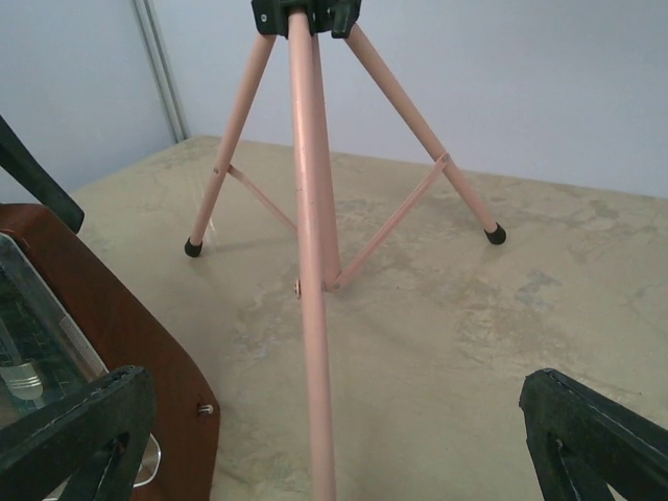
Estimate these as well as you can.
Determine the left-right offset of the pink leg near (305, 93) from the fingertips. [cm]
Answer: left: 1.9 centimeters
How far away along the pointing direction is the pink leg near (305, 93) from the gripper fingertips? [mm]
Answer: 167 millimeters
